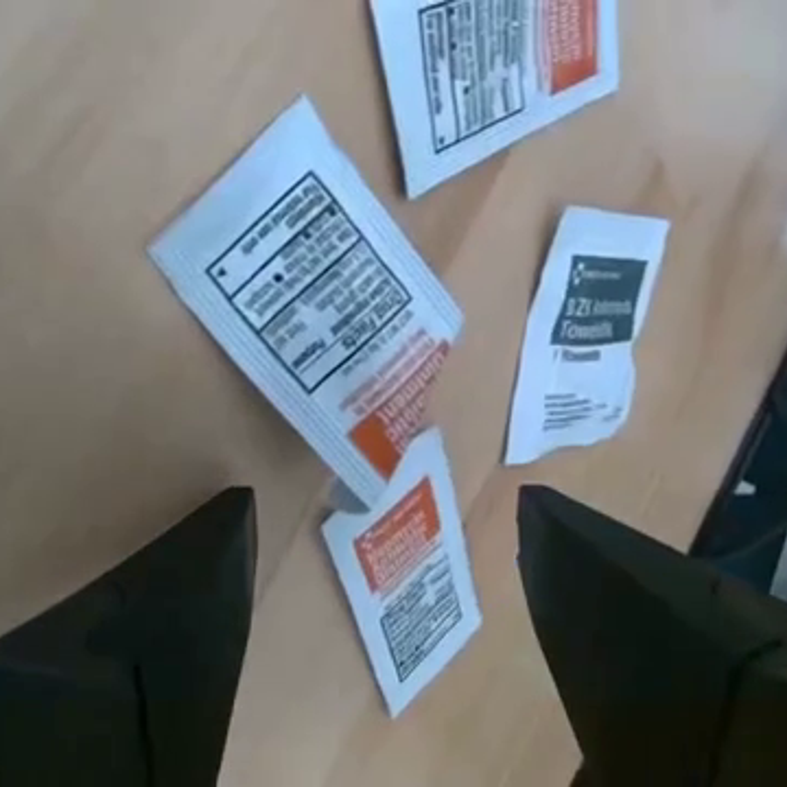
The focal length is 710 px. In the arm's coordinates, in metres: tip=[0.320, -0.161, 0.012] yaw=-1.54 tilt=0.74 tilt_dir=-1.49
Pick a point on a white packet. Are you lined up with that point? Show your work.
White packet: at (294, 269)
Where the gripper would land, going straight down: (315, 487)
Error right in the image ≈ -0.007 m
Error up in the image ≈ 0.038 m
Image right, in the arm's axes = (cos(yaw), sin(yaw)) = (cos(-1.54), sin(-1.54)) = (0.031, -1.000)
Image up, in the arm's axes = (-sin(yaw), cos(yaw)) = (1.000, 0.031)
Move = error right × image right + error up × image up = -0.007 × (0.031, -1.000) + 0.038 × (1.000, 0.031) = (0.038, 0.008) m
Goal = tip + move = (0.320, -0.161) + (0.038, 0.008) = (0.358, -0.153) m
Distance to move = √(0.038² + 0.008²) = 0.039 m
Lined up (within 0.02 m)? 0.039 ≥ 0.02, so no
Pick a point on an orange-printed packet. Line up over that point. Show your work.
Orange-printed packet: at (396, 545)
Where the gripper would land, going straight down: (315, 487)
Error right in the image ≈ 0.020 m
Error up in the image ≈ -0.019 m
Image right, in the arm's axes = (cos(yaw), sin(yaw)) = (cos(-1.54), sin(-1.54)) = (0.031, -1.000)
Image up, in the arm's axes = (-sin(yaw), cos(yaw)) = (1.000, 0.031)
Move = error right × image right + error up × image up = 0.020 × (0.031, -1.000) + (-0.019) × (1.000, 0.031) = (-0.018, -0.021) m
Goal = tip + move = (0.320, -0.161) + (-0.018, -0.021) = (0.302, -0.182) m
Distance to move = √((-0.018)² + (-0.021)²) = 0.028 m
Lined up before the move (within 0.02 m)? 0.028 ≥ 0.02, so no
